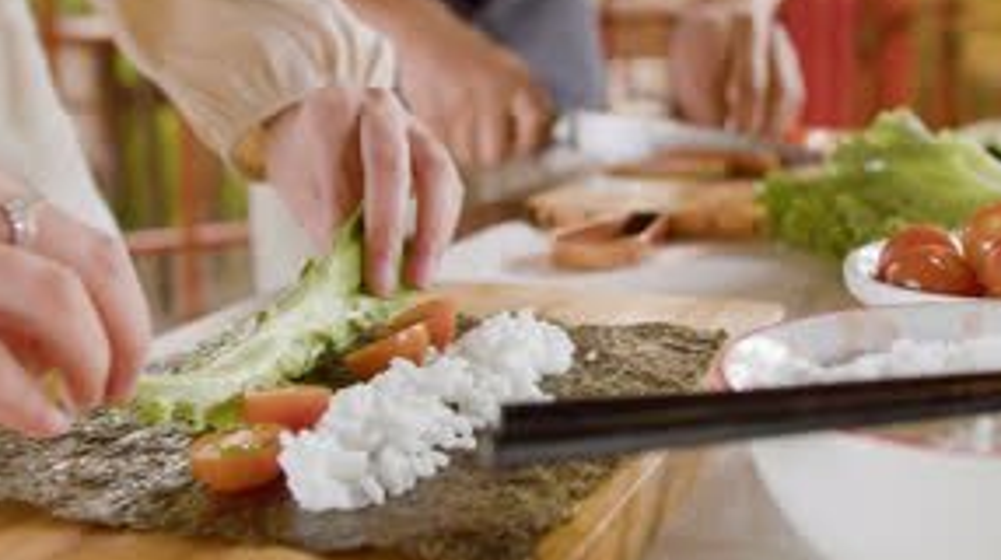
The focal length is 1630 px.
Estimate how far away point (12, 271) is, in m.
0.400
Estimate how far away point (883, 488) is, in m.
0.352
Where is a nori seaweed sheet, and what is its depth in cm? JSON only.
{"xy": [400, 526], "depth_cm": 42.1}
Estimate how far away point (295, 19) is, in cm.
61.2
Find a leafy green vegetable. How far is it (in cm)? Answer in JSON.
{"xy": [274, 341], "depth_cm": 52.3}
